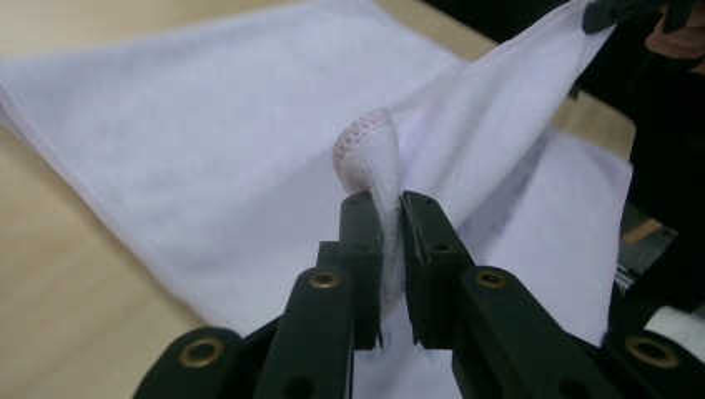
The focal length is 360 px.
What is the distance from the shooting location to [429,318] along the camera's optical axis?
76 mm

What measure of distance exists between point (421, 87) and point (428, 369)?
267 mm

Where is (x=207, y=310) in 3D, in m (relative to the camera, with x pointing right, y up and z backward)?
(-0.070, -0.053, -0.172)

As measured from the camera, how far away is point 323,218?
8.81 inches

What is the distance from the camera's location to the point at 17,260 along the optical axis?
165mm

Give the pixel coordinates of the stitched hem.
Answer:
(353,132)

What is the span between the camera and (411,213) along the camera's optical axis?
0.093m

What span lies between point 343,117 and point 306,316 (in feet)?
0.817

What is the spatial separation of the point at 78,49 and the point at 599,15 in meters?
0.397

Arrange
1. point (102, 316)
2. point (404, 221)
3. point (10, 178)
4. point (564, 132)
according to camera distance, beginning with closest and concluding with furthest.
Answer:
point (404, 221), point (102, 316), point (10, 178), point (564, 132)

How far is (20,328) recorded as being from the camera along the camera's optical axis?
149 mm

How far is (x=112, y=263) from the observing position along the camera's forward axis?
17.5cm

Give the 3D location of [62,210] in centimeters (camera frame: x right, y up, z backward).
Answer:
(-15.0, -0.5, -18.5)

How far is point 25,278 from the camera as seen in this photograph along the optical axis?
6.35 inches

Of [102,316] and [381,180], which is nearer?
[381,180]

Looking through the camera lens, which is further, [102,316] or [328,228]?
[328,228]

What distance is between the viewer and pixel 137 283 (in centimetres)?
17.2

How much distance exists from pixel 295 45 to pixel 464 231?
0.780 feet
